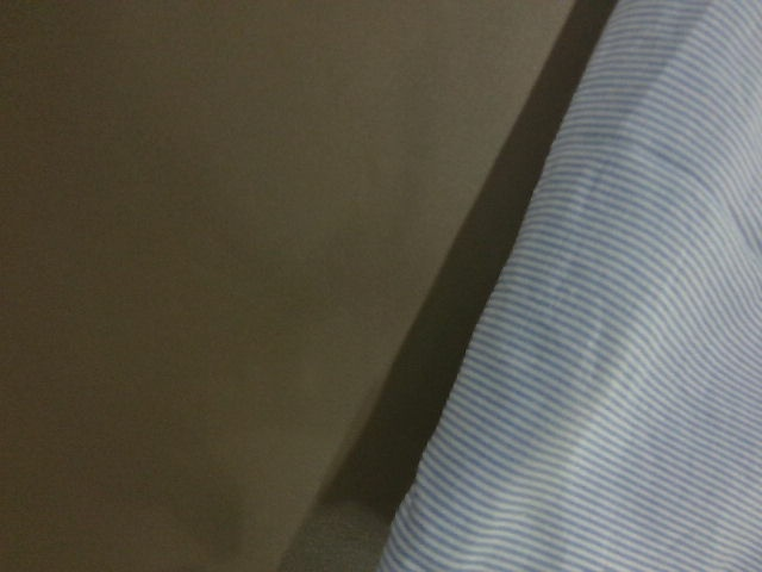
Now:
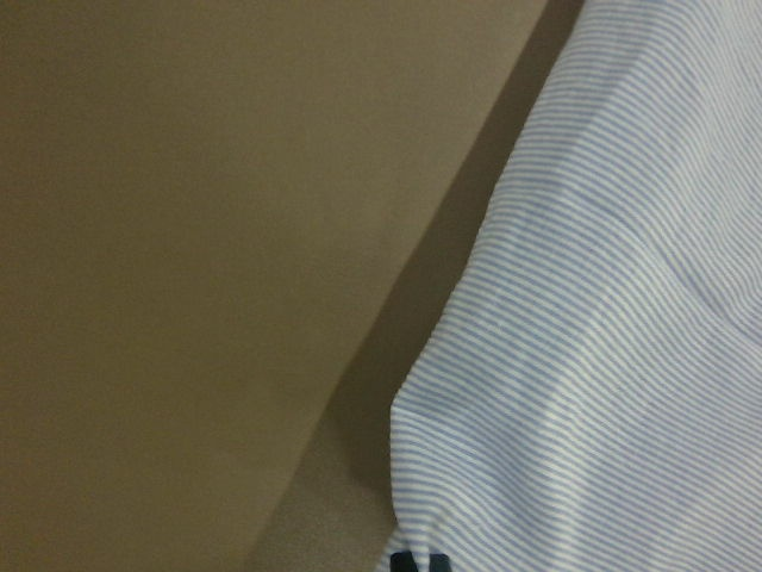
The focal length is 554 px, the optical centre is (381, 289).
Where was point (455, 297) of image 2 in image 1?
[516, 264]
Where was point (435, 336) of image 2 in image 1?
[496, 306]
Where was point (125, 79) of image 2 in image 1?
[151, 20]
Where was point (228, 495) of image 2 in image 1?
[268, 483]
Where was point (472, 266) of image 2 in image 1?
[533, 230]
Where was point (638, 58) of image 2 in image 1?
[710, 4]
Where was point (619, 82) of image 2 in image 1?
[691, 30]
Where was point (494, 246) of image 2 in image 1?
[559, 208]
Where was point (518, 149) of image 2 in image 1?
[579, 104]
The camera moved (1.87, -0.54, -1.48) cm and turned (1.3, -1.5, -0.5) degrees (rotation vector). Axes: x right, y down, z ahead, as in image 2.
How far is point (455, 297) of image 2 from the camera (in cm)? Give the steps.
Match in image 1: (516, 264)
Lens distortion: small
Without the rotation = (516, 264) rotated by (-1.3, 1.5, 0.5) degrees = (532, 278)
Parallax in x = 532 − 455 = 77 px
Pixels from centre = 532 − 381 = 151 px
Depth = (focal length × move right − pixels from centre × move ahead) ÷ parallax = (554 × 1.87 − 151 × (-1.48)) ÷ 77 = (1035.98 − (-223.48)) ÷ 77 = 1259.46 ÷ 77 = 16.4 cm
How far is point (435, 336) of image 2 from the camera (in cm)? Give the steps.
Match in image 1: (496, 306)
Lens distortion: small
Without the rotation = (496, 306) rotated by (-1.3, 1.5, 0.5) degrees = (511, 320)
Parallax in x = 511 − 435 = 76 px
Pixels from centre = 511 − 381 = 130 px
Depth = (focal length × move right − pixels from centre × move ahead) ÷ parallax = (554 × 1.87 − 130 × (-1.48)) ÷ 76 = (1035.98 − (-192.4)) ÷ 76 = 1228.38 ÷ 76 = 16.2 cm
